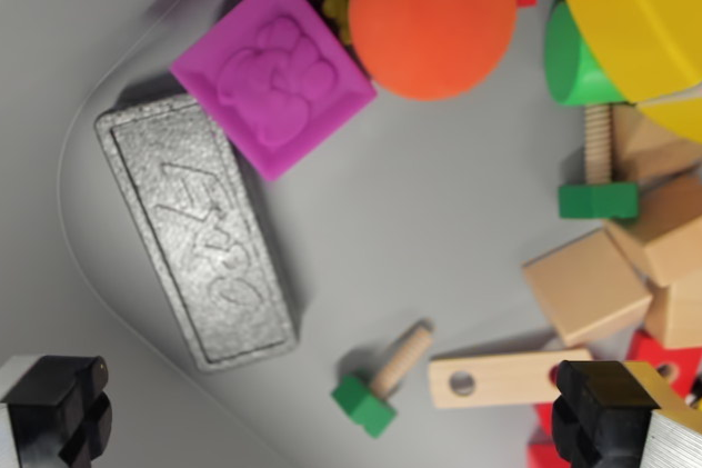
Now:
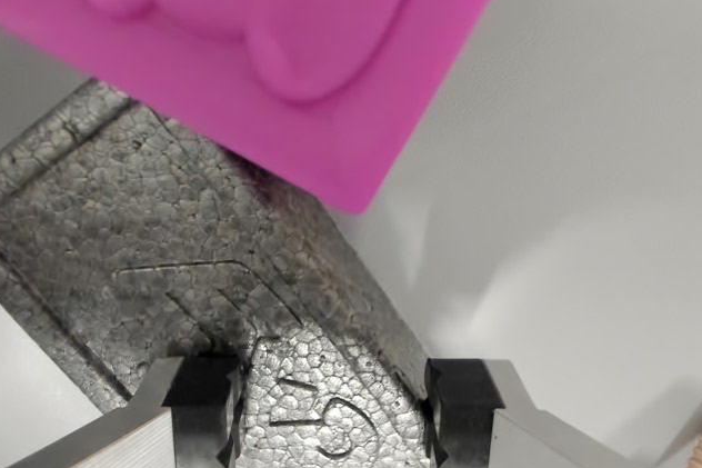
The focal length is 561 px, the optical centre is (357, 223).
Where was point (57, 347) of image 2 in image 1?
[124, 182]
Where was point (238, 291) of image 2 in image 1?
[211, 187]
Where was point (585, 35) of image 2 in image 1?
[389, 137]
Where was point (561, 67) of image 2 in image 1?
[376, 146]
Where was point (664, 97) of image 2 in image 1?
[415, 174]
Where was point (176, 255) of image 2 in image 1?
[190, 164]
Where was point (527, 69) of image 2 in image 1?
[362, 142]
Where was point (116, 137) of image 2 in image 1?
[186, 108]
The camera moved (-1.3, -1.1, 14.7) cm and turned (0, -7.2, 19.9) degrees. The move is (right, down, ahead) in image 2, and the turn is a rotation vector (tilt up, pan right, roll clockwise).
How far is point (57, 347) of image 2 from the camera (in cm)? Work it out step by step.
In image 1: (124, 182)
Lens distortion: small
With the camera's turn undone = (124, 182) rotated by (0, 7.2, -19.9) degrees = (202, 250)
Shift in x = 202 − 57 = 145 px
Pixels from centre = 202 − 357 = -155 px
Depth = (focal length × move right − pixels from centre × move ahead) / shift = (561 × (-1.3) − (-155) × 14.7) / 145 = (-729.3 − (-2278.5)) / 145 = 1549.2 / 145 = 10.7 cm
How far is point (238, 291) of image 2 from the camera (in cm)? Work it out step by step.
In image 1: (211, 187)
Lens distortion: small
With the camera's turn undone = (211, 187) rotated by (0, 7.2, -19.9) degrees = (280, 227)
Shift in y = 227 − 291 = -64 px
Pixels from centre = 227 − 223 = 4 px
Depth = (focal length × move down − pixels from centre × move ahead) / shift = (561 × (-1.1) − 4 × 14.7) / (-64) = (-617.1 − 58.8) / (-64) = -675.9 / (-64) = 10.6 cm
